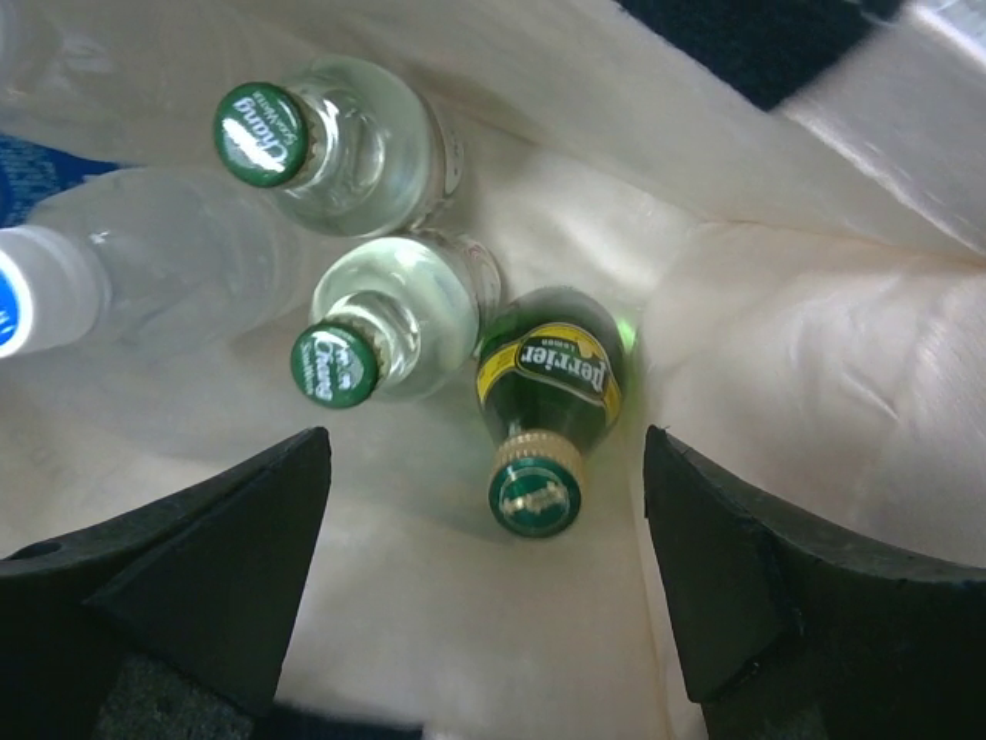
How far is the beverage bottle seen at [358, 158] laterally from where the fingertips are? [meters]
left 0.044 meters
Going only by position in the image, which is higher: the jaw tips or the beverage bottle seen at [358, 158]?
the beverage bottle seen at [358, 158]
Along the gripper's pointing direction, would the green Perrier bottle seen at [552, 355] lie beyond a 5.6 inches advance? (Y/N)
N
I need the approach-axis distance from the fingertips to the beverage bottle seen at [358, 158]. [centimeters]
9.8 centimeters
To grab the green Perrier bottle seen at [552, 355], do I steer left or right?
right
